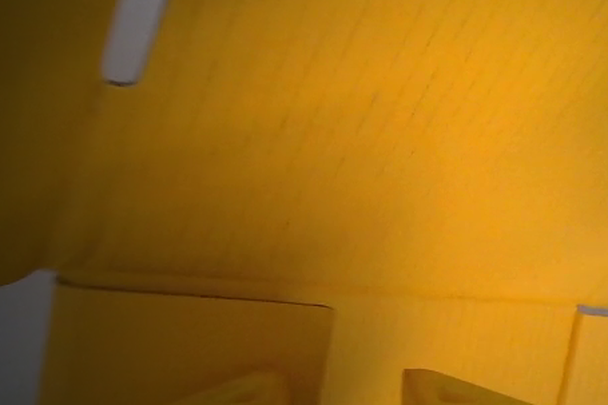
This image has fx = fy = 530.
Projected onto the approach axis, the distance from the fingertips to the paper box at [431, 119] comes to 3 centimeters.
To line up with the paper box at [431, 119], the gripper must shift right.
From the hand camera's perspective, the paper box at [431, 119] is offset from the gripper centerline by 4 centimeters up.
